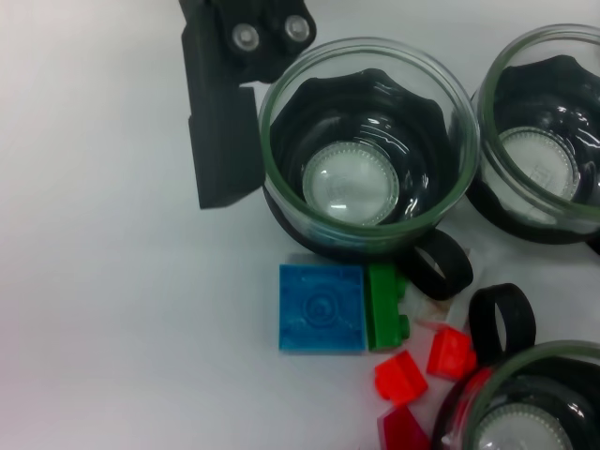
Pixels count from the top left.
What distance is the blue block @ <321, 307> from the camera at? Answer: Approximately 21.3 cm.
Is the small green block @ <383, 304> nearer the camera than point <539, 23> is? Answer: Yes.
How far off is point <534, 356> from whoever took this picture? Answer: Approximately 18.4 cm.
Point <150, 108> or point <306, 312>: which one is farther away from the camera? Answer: Point <150, 108>.
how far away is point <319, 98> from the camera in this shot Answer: Approximately 22.2 cm.
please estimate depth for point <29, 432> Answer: Approximately 20.5 cm.
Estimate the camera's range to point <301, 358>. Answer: Approximately 21.7 cm.
